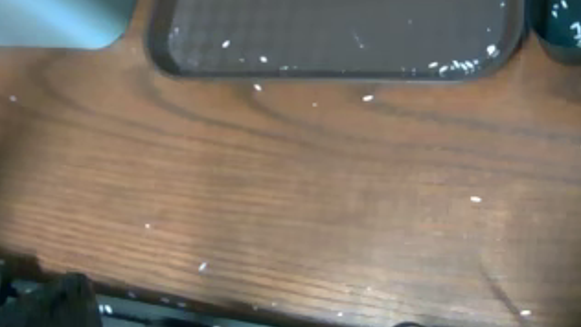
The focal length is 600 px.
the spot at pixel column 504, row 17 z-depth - 0.38m
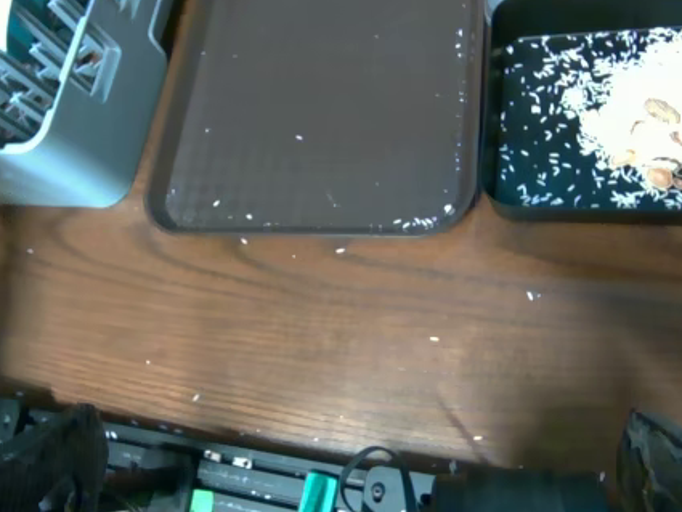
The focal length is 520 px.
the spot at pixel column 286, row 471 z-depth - 0.37m
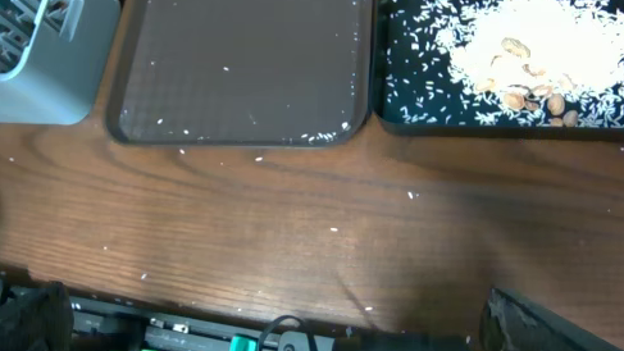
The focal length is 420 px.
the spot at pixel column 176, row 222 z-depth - 0.41m
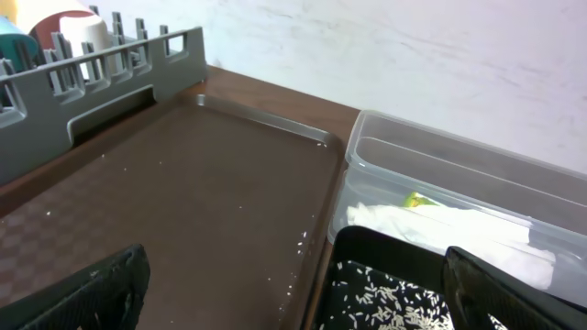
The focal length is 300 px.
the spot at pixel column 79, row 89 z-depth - 0.36m
